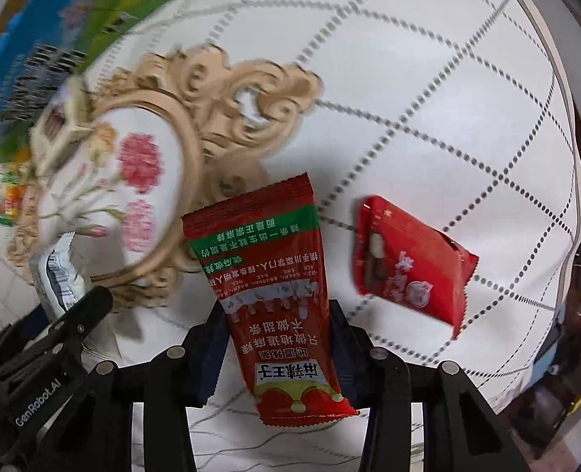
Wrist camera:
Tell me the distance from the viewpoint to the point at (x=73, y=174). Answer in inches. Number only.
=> 5.2
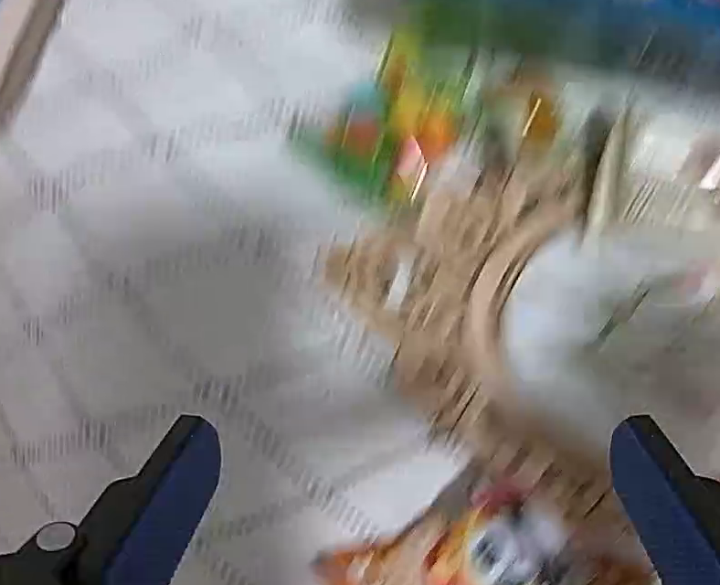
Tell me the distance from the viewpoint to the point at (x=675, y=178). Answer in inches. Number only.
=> 9.6
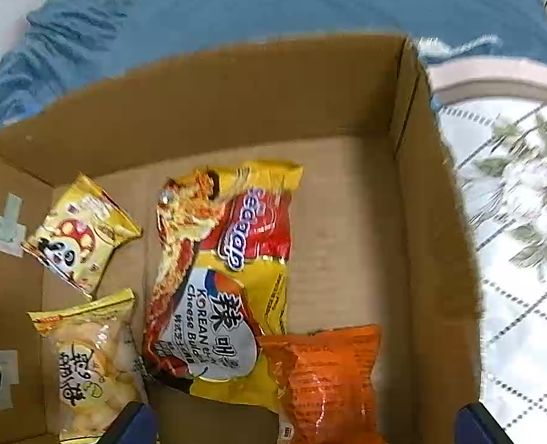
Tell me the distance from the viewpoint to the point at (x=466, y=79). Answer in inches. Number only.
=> 10.5
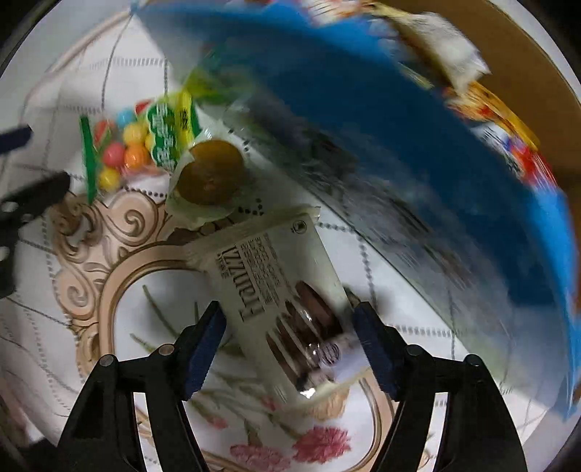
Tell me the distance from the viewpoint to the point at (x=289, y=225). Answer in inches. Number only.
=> 4.0
